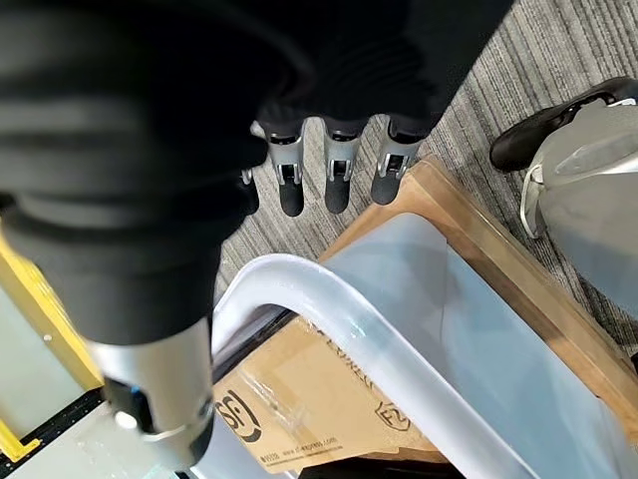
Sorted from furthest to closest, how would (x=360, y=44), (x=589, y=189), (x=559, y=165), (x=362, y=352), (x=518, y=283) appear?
(x=518, y=283) > (x=559, y=165) > (x=589, y=189) > (x=362, y=352) > (x=360, y=44)

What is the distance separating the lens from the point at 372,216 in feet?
1.561

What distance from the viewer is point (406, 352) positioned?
0.172 meters

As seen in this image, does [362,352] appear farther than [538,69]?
No

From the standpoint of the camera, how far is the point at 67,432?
1222 mm

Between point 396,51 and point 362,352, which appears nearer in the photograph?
point 396,51

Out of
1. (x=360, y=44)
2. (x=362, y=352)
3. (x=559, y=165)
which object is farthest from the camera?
(x=559, y=165)

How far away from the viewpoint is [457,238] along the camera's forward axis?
0.421 metres

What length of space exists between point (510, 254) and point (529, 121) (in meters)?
0.197

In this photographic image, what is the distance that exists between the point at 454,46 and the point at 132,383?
3.91 inches

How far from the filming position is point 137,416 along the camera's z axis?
0.075m

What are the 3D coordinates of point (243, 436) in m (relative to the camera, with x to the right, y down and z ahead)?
(-0.079, 0.237, 0.409)

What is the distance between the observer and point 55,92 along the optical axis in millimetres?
40

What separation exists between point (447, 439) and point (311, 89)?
189mm

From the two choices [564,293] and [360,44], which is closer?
[360,44]

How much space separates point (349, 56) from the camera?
0.197 ft

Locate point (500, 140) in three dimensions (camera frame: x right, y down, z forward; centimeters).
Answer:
(30.5, -17.8, 48.5)

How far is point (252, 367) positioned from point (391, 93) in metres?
0.307

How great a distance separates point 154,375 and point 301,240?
2.397ft

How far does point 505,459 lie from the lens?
172 mm

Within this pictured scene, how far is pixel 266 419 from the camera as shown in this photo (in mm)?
360

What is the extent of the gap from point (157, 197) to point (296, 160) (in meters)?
0.111

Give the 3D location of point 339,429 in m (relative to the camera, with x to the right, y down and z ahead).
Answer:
(0.033, 0.165, 0.297)
